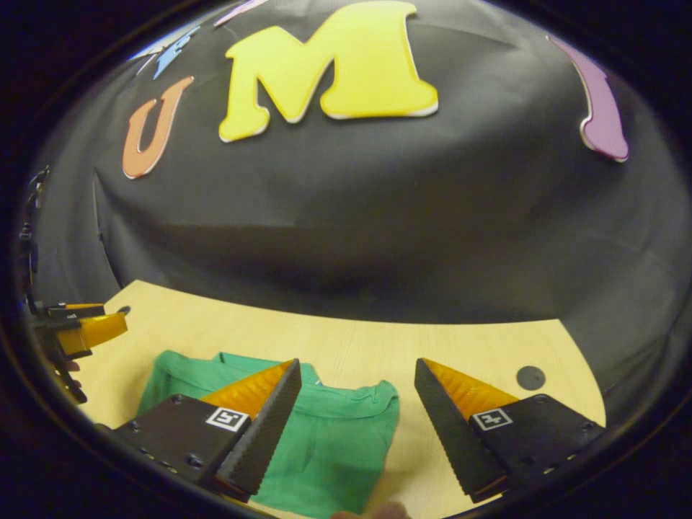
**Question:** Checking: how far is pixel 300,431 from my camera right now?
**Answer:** About 6.8 inches

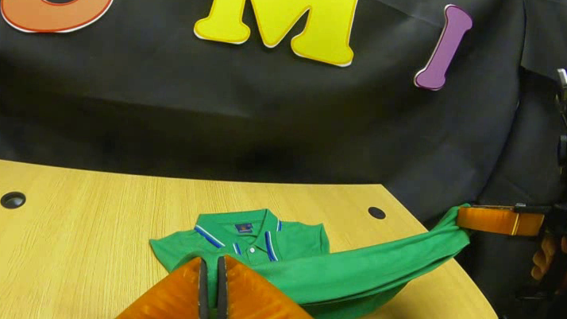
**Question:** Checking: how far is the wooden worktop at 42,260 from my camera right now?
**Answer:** About 7.8 inches

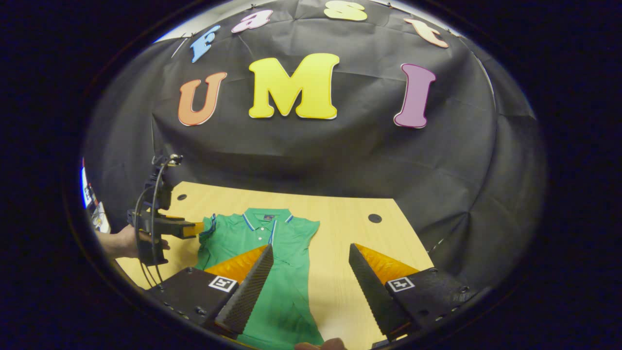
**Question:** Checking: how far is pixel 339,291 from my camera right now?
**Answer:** About 10.4 inches

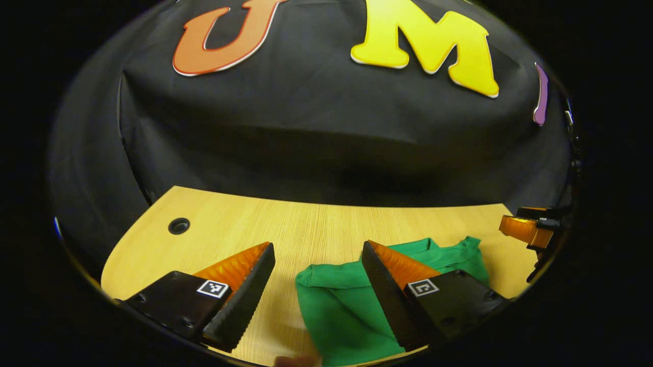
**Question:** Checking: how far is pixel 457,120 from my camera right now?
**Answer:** About 12.3 inches

